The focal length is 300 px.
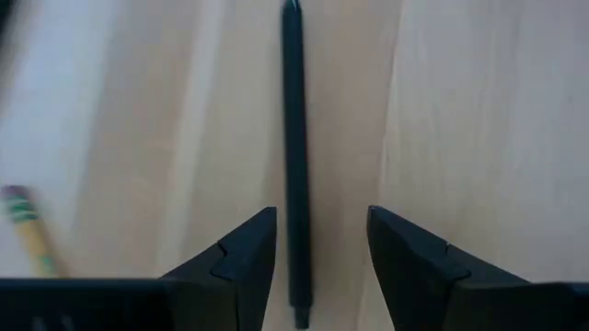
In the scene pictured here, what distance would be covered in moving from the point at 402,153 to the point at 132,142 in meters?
0.129

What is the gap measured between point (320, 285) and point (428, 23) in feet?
0.400

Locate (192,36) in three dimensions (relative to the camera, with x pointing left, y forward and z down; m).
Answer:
(0.052, 0.149, -0.067)

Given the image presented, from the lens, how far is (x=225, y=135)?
0.140m

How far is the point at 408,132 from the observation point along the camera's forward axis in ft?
0.411

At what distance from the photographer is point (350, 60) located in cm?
13.3

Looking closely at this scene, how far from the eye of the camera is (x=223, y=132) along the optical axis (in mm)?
140

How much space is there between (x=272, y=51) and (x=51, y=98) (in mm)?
125

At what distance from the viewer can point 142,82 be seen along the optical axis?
5.96 inches

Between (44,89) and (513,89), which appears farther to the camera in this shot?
(44,89)

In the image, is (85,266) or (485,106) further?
(85,266)

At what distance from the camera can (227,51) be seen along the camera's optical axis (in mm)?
144

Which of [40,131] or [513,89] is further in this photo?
[40,131]

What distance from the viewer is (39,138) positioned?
0.159 meters

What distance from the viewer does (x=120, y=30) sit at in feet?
0.515

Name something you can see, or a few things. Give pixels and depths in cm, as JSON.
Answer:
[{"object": "black pen", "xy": [294, 157], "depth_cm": 13.2}, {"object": "yellow pencil", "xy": [27, 225], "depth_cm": 15.5}]

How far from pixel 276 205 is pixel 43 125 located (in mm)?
137

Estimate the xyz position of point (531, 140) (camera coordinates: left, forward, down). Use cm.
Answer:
(-9.3, 11.7, -1.1)
